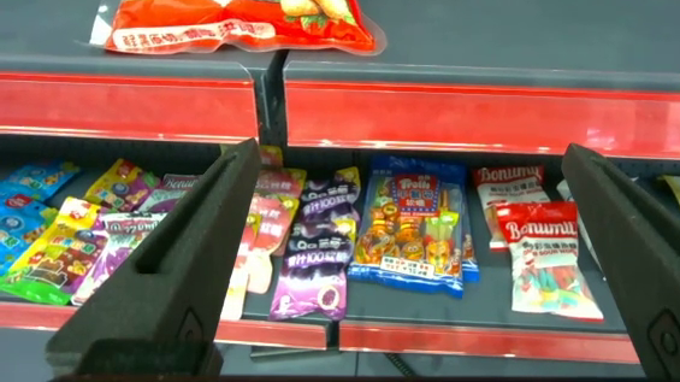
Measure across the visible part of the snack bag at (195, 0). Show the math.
Real size ≈ 17.6 cm
Edges: (103, 0), (355, 1)
Size in pixels = sqrt((355 - 103)^2 + (1 - 0)^2) = 252 px
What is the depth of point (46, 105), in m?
0.25
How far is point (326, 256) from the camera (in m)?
0.47
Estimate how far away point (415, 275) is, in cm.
45.3
